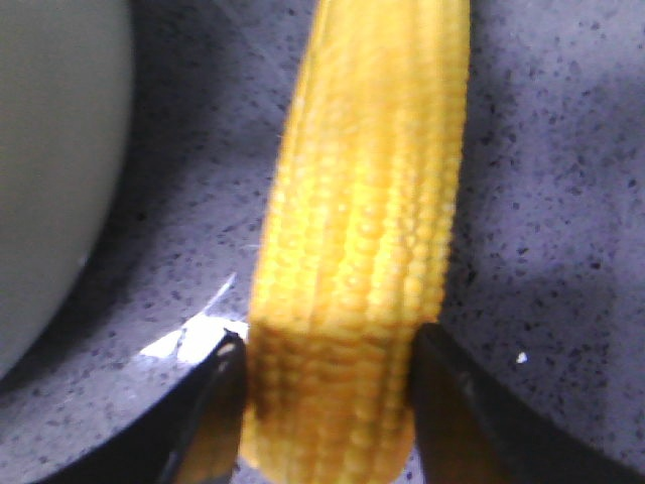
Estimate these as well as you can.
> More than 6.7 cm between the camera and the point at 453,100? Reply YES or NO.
YES
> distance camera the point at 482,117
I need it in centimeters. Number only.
15.8
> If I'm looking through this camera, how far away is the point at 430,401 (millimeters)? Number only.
96
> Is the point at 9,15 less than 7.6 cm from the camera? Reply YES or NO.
NO
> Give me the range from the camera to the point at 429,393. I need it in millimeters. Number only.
97
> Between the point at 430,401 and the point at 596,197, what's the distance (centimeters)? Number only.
9.3
